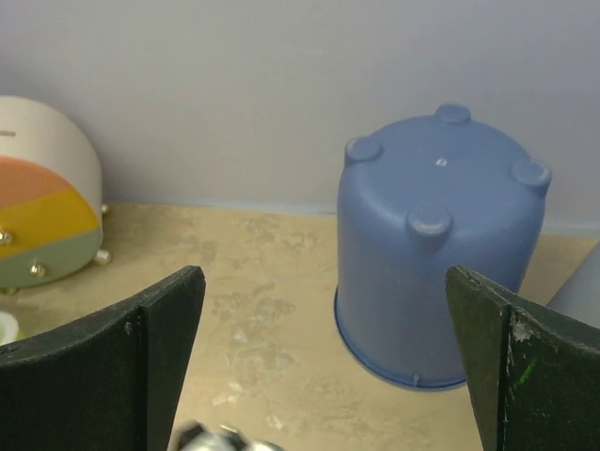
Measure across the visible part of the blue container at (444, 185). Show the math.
Real span ≈ 34.1 cm
Edge pixels: (403, 385), (459, 106)
Apparent span = √((459 − 403)² + (385 − 106)²) = 285 px
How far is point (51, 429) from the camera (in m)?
0.068
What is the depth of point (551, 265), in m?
0.619
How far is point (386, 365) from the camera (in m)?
0.506
